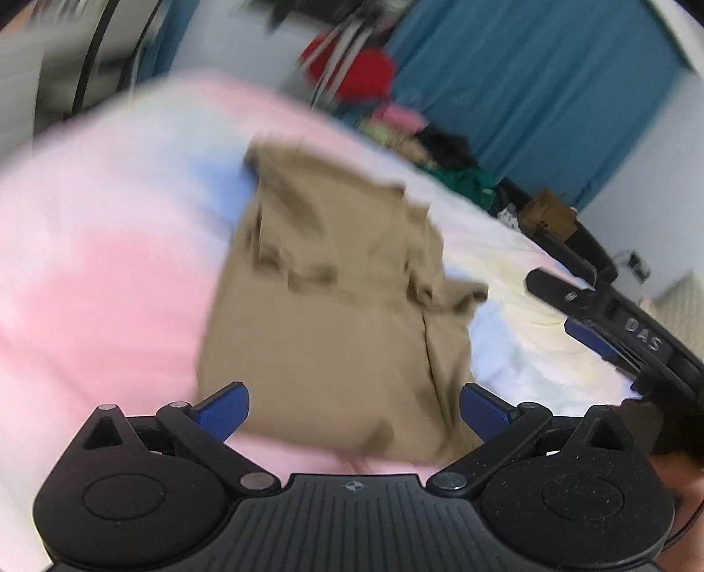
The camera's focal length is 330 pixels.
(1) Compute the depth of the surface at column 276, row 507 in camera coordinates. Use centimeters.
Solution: 5.2 cm
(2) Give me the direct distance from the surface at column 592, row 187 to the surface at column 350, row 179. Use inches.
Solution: 83.7 in
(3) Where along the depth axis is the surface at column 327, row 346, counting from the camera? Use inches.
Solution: 9.7 in
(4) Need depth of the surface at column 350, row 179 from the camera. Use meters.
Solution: 0.390 m
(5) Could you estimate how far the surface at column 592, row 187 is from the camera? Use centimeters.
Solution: 165.3 cm
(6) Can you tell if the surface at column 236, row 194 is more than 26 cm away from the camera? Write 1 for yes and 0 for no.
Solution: 1
